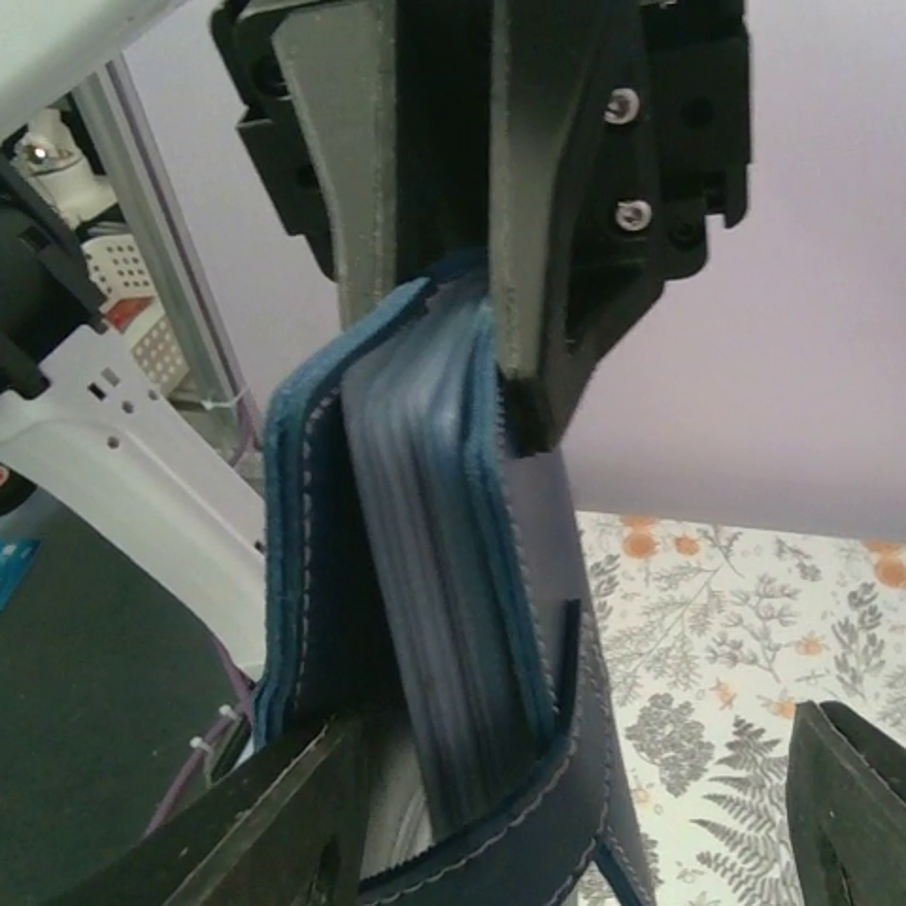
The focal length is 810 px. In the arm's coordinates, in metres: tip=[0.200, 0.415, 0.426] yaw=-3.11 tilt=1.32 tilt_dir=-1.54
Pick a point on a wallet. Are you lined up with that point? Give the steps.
Wallet: pixel (431, 614)
Where the gripper would land, going straight down: (588, 759)
Gap right in the picture ~ -0.016 m
Gap up in the picture ~ 0.006 m
Picture right, in the arm's axes = (cos(yaw), sin(yaw)) = (cos(-3.11), sin(-3.11)) = (-1.000, -0.032)
Picture up, in the arm's axes = (-sin(yaw), cos(yaw)) = (0.032, -1.000)
Move = gap right * picture right + gap up * picture up = -0.016 * (-1.000, -0.032) + 0.006 * (0.032, -1.000) = (0.016, -0.005) m
Target = tip + move = (0.200, 0.415) + (0.016, -0.005) = (0.216, 0.410) m
Length of the move = sqrt(0.016**2 + (-0.005)**2) = 0.017 m
Lined up (within 0.02 m)? 0.017 < 0.02, so yes
